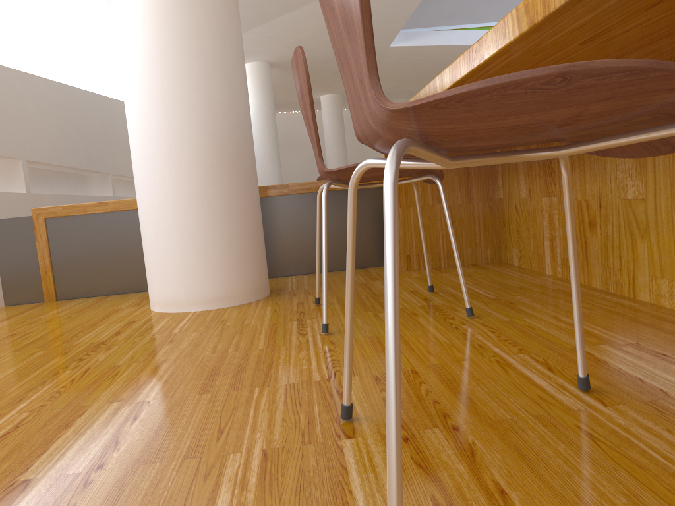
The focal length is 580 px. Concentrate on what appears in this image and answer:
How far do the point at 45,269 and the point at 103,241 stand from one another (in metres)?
0.27

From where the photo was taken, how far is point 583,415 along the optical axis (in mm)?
793

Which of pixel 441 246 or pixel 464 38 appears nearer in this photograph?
pixel 441 246

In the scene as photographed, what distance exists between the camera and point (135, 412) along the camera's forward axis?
0.98 metres

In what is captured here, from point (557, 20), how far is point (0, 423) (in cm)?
110

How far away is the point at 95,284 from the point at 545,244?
6.11ft

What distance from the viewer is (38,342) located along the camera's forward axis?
167 cm

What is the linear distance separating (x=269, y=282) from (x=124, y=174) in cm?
541

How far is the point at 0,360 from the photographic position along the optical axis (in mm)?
1477

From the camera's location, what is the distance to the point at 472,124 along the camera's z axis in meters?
0.48

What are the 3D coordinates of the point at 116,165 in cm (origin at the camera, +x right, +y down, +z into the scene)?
(-261, -103, 691)

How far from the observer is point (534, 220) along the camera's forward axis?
6.72ft

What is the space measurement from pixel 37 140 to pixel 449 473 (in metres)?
5.01

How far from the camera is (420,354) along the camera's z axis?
116 cm

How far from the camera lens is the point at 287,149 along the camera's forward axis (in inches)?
524

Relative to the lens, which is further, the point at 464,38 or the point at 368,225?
the point at 464,38

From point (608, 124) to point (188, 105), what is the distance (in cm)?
156

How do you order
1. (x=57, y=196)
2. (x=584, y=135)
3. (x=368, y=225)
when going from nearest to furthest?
(x=584, y=135), (x=368, y=225), (x=57, y=196)

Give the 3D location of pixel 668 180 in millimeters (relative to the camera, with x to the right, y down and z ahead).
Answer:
(738, -162, 1302)

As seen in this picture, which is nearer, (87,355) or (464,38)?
(87,355)

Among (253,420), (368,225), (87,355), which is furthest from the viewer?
(368,225)

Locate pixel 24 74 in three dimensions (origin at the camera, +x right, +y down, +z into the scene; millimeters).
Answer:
(-2502, -1426, 4676)

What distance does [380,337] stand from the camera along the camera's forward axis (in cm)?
134
